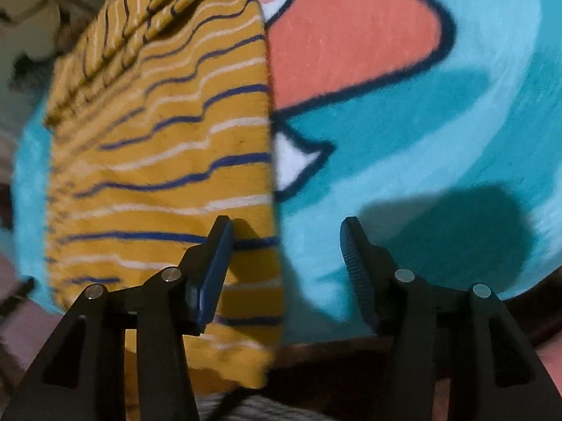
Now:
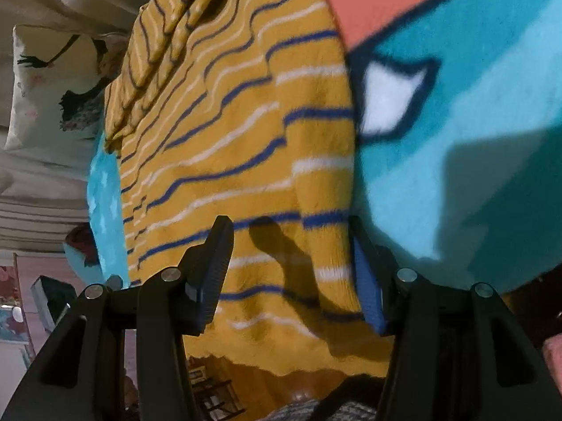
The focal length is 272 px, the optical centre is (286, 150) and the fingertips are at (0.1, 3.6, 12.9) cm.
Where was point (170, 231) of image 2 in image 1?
[89, 223]
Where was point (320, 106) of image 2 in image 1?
[237, 152]
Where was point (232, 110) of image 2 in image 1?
[160, 137]
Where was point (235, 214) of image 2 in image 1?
[146, 226]
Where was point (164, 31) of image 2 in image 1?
[123, 32]
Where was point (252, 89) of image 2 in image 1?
[182, 124]
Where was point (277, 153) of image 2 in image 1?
[188, 186]
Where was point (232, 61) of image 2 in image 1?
[172, 91]
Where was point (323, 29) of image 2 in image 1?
[257, 83]
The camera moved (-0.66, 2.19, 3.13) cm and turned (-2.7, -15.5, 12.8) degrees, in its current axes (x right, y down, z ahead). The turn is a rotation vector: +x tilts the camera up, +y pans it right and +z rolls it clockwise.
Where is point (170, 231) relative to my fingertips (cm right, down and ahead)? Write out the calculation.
Match in image 1: (89, 223)
Lens distortion: too large to triangulate
Estimated depth: about 19.9 cm
Right of the camera: about -9.5 cm
Down from the camera: about 6.5 cm
Offset = (right, down, depth) - fingertips = (-9.5, 6.5, 19.9) - (0.1, 3.6, 12.9) = (-9.6, 2.9, 7.0) cm
Between the fingers? no
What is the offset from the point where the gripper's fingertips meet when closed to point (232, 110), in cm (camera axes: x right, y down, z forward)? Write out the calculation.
Match in image 1: (160, 137)
Lens distortion: too large to triangulate
Estimated depth: about 17.3 cm
Right of the camera = (x - centre x) * depth / focal length = (232 - 286) * 17.3 / 272 = -3.4 cm
Down from the camera = (y - centre y) * depth / focal length = (110 - 150) * 17.3 / 272 = -2.5 cm
Offset = (right, down, depth) - fingertips = (-3.4, -2.5, 17.3) - (0.1, 3.6, 12.9) = (-3.5, -6.1, 4.4) cm
Between the fingers? no
